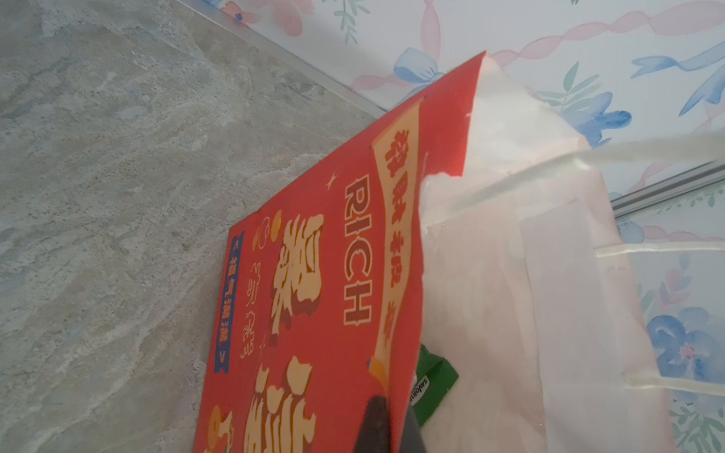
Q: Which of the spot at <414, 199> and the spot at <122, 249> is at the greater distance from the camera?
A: the spot at <122, 249>
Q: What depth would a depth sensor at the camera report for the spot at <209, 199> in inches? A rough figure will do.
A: 13 in
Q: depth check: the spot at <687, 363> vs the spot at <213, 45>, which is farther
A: the spot at <687, 363>
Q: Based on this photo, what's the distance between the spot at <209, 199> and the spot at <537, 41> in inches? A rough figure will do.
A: 17 in
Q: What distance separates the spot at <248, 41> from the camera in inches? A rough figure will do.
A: 17 in
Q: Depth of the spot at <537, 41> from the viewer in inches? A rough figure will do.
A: 17 in
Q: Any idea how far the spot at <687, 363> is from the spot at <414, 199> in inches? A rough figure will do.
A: 30 in
